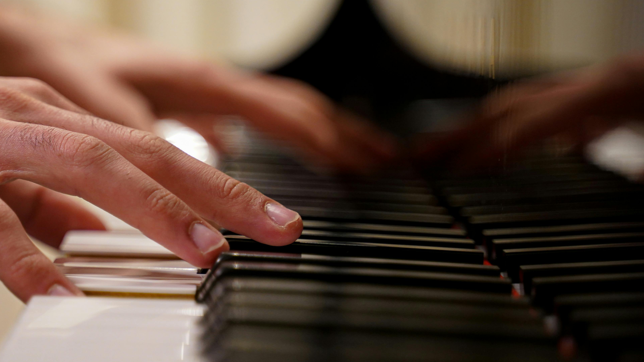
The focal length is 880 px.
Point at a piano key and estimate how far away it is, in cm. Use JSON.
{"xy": [348, 276], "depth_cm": 25.9}
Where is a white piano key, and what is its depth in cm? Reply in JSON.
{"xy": [112, 244], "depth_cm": 33.5}
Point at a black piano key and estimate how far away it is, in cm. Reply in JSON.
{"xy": [375, 324], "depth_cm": 22.8}
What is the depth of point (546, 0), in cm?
36.0
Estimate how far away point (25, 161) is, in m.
0.295
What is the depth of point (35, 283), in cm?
27.1
